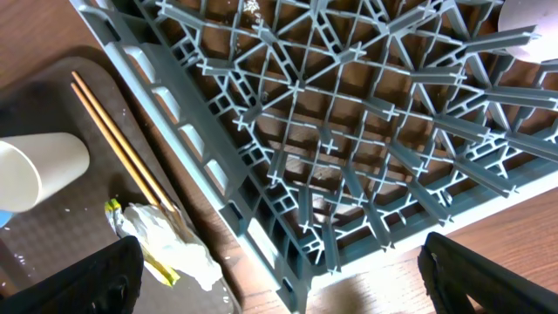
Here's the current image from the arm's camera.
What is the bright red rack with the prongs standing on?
The rack is dark grey-green, not red; it's on a brown surface.

What forward advance puts the fingertips level with the dishwasher rack at <366, 131>? Use a full sentence.
In the pointing direction, the distance still to close between the jaws and the dishwasher rack at <366, 131> is 22.3 centimetres.

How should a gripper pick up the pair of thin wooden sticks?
Pinch both gently across the middle.

Say whether the dishwasher rack at <366, 131> is left of the gripper.
no

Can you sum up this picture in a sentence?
A dark dish rack with rows of prongs sits on a brown surface beside a dark mat or tray holding a white cup-like object, two thin sticks and a crumpled white and yellow-green item, with two black gripper fingers at the bottom.

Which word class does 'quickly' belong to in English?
Adverb

